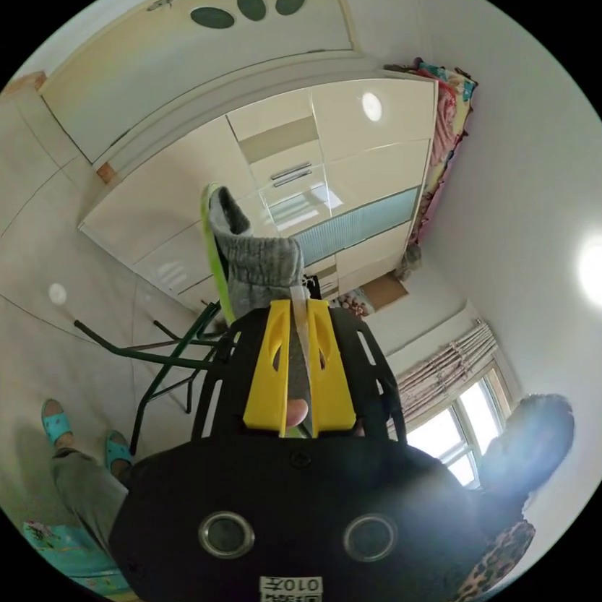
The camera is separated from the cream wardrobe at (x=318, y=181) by 126.7 cm.
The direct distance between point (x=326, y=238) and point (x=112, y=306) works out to 175.7 cm.
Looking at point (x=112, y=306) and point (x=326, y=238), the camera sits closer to point (x=112, y=306).
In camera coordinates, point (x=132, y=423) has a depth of 66.8 cm.
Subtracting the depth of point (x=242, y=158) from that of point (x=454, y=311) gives 187.4 cm.
